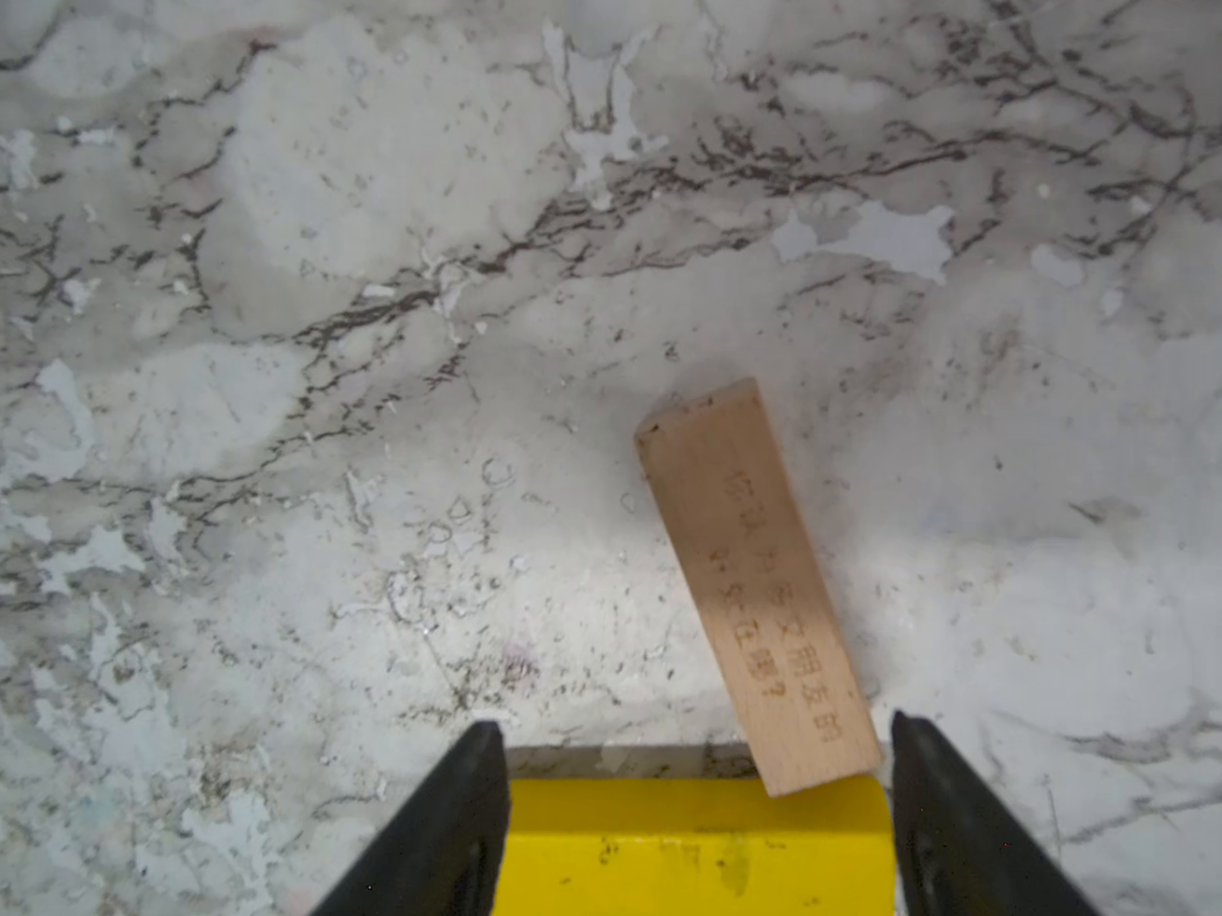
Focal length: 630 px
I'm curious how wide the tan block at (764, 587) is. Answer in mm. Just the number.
24
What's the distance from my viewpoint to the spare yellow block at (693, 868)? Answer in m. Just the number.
0.132
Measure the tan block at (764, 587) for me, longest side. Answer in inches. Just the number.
3.0
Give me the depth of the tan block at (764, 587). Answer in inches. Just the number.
4.7
